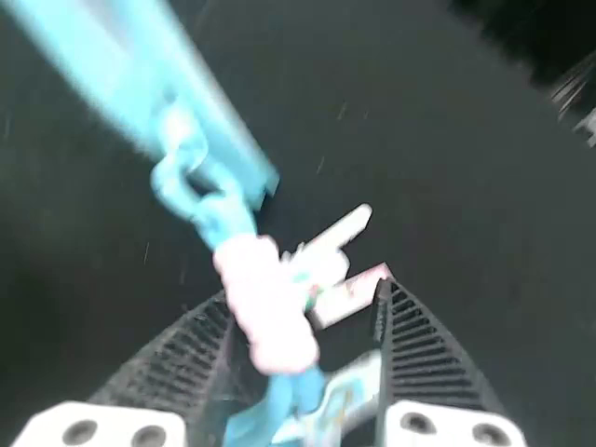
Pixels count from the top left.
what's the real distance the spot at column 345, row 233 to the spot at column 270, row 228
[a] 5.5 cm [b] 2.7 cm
a
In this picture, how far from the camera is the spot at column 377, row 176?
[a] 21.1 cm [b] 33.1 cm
b
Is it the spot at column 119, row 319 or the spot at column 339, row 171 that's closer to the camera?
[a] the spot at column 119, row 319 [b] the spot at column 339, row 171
a
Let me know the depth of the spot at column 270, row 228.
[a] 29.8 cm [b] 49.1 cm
a
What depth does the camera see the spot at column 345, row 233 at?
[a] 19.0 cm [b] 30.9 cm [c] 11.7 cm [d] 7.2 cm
b
